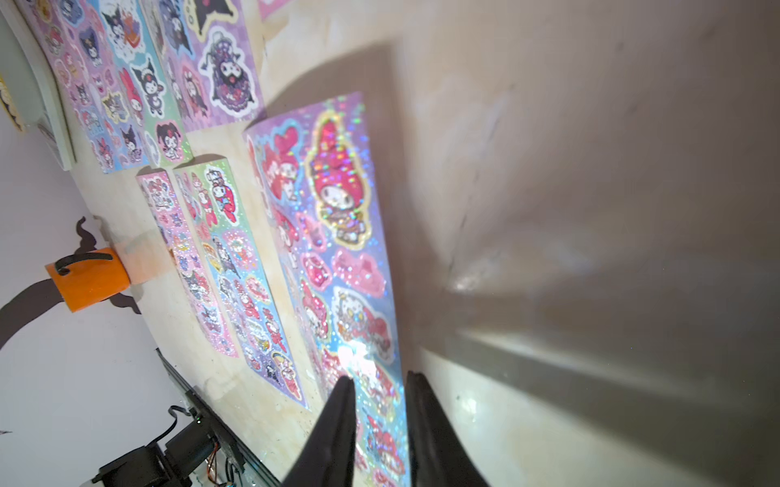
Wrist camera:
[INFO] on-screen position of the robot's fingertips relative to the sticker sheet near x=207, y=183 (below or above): below
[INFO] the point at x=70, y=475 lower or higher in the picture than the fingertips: lower
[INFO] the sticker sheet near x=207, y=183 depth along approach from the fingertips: 10 cm
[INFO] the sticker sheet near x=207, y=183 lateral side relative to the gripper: left
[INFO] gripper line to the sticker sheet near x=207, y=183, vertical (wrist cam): up 4 cm
